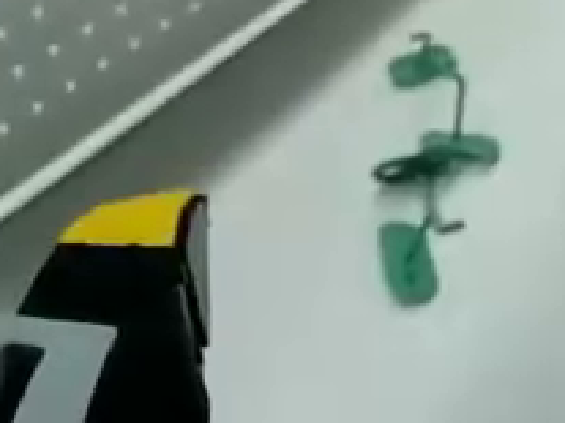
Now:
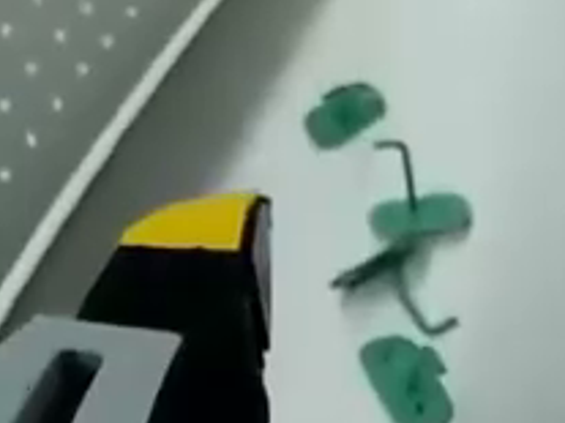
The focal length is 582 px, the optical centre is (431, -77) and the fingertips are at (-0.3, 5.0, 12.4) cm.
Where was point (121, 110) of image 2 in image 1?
[221, 45]
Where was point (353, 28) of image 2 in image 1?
[442, 19]
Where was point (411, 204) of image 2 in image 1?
[454, 135]
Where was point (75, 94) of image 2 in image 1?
[180, 23]
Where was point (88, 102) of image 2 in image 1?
[190, 34]
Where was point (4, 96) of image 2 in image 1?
[120, 5]
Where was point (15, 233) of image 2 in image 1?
[94, 114]
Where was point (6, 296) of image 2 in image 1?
[69, 161]
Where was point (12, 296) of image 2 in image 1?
[73, 163]
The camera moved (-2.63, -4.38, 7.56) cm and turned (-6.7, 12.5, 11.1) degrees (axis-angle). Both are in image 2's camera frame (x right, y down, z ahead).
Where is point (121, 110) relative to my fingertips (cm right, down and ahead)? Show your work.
Same point in image 1: (221, 45)
Lens distortion: too large to triangulate
Depth ≈ 29.9 cm
Right of the camera ≈ -18.6 cm
Down from the camera ≈ 11.2 cm
From the fingertips = (right, down, depth) − fingertips = (-18.6, 11.2, 29.9) − (-0.3, 5.0, 12.4) = (-18.3, 6.2, 17.5) cm
Would the fingertips close on that exact spot? no
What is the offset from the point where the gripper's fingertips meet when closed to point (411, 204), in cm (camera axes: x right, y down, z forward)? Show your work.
Same point in image 1: (454, 135)
Lens distortion: too large to triangulate
Depth ≈ 23.9 cm
Right of the camera ≈ -0.9 cm
Down from the camera ≈ 12.5 cm
From the fingertips = (right, down, depth) − fingertips = (-0.9, 12.5, 23.9) − (-0.3, 5.0, 12.4) = (-0.6, 7.5, 11.5) cm
Would the fingertips close on that exact spot? no
